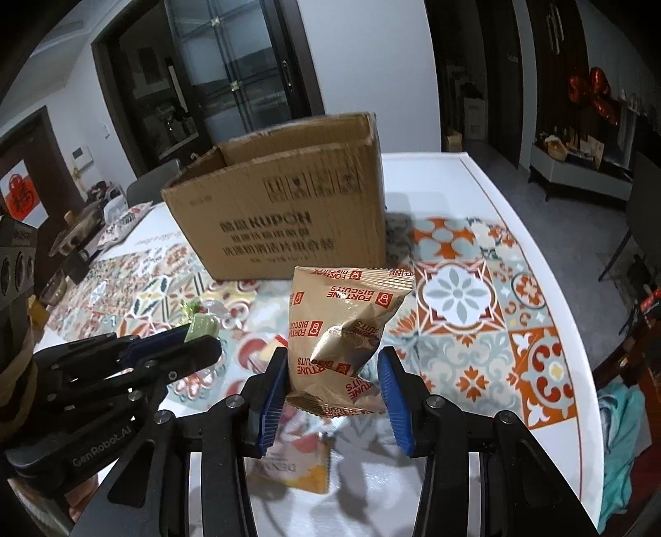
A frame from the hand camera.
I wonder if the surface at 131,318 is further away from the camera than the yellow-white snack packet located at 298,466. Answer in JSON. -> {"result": true}
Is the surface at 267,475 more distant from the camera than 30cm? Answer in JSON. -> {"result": false}
